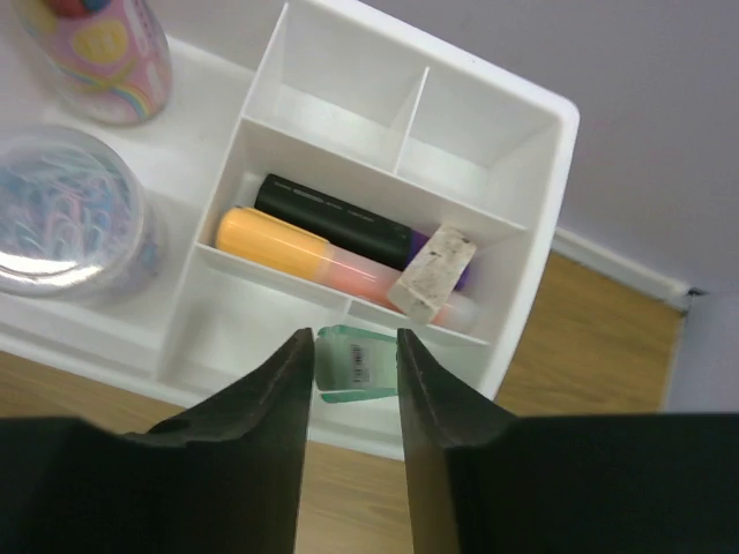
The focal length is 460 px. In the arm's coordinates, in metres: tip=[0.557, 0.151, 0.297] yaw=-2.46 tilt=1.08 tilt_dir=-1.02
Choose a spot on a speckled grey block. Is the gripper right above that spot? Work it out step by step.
Speckled grey block: at (424, 285)
Spot straight below the gripper: (354, 339)
Gap right in the image ≈ 0.032 m
Gap up in the image ≈ 0.023 m
Image right, in the arm's axes = (cos(yaw), sin(yaw)) = (cos(-2.46), sin(-2.46)) = (-0.777, -0.630)
Image up, in the arm's axes = (-sin(yaw), cos(yaw)) = (0.630, -0.777)
Move = gap right × image right + gap up × image up = 0.032 × (-0.777, -0.630) + 0.023 × (0.630, -0.777) = (-0.010, -0.038) m
Target = tip + move = (0.557, 0.151) + (-0.010, -0.038) = (0.547, 0.113) m
Distance to move = √((-0.010)² + (-0.038)²) = 0.039 m
Lined up (within 0.02 m)? 0.039 ≥ 0.02, so no
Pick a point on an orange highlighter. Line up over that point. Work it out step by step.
Orange highlighter: at (252, 236)
Spot straight below the gripper: (354, 339)
Gap right in the image ≈ -0.035 m
Gap up in the image ≈ 0.041 m
Image right, in the arm's axes = (cos(yaw), sin(yaw)) = (cos(-2.46), sin(-2.46)) = (-0.777, -0.630)
Image up, in the arm's axes = (-sin(yaw), cos(yaw)) = (0.630, -0.777)
Move = gap right × image right + gap up × image up = -0.035 × (-0.777, -0.630) + 0.041 × (0.630, -0.777) = (0.053, -0.010) m
Target = tip + move = (0.557, 0.151) + (0.053, -0.010) = (0.610, 0.141) m
Distance to move = √(0.053² + (-0.010)²) = 0.054 m
Lined up before the move (within 0.02 m)? 0.054 ≥ 0.02, so no
